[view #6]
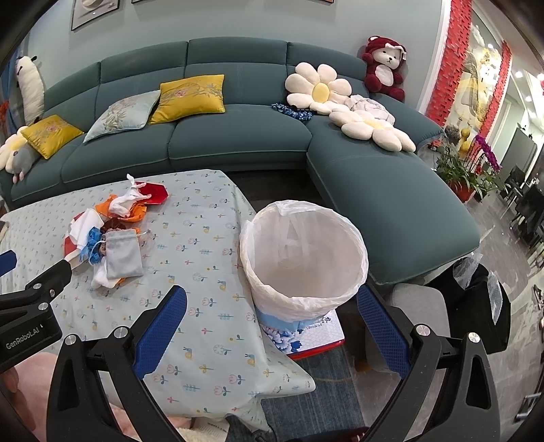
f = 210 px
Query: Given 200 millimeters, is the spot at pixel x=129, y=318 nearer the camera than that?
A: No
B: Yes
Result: A: No
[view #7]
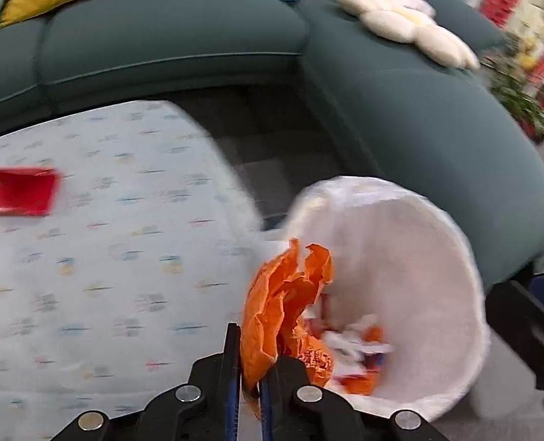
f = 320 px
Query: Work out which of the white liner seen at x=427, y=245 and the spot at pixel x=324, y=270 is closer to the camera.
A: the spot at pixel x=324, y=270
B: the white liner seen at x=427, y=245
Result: A: the spot at pixel x=324, y=270
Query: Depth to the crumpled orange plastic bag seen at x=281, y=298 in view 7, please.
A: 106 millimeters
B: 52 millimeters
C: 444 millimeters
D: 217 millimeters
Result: A: 106 millimeters
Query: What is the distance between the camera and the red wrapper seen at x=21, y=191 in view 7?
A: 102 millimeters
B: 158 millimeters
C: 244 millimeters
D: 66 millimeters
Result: C: 244 millimeters
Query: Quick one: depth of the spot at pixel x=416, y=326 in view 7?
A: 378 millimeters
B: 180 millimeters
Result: A: 378 millimeters
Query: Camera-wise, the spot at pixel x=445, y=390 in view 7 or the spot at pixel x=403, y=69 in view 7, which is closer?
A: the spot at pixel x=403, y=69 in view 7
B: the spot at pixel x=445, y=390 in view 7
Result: B: the spot at pixel x=445, y=390 in view 7
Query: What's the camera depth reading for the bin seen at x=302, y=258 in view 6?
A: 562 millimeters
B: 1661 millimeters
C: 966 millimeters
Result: A: 562 millimeters
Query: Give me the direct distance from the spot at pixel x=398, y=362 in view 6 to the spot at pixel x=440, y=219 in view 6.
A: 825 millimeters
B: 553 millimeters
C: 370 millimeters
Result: A: 825 millimeters
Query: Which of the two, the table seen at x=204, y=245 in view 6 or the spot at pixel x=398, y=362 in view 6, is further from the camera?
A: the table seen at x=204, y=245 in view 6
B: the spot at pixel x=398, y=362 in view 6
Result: A: the table seen at x=204, y=245 in view 6
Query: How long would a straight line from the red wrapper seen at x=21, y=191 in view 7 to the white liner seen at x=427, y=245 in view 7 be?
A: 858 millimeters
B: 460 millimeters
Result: B: 460 millimeters
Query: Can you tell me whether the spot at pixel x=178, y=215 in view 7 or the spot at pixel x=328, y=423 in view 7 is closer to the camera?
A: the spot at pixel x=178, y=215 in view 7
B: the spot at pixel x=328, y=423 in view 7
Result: B: the spot at pixel x=328, y=423 in view 7
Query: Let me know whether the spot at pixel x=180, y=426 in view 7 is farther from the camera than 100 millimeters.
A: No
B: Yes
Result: A: No
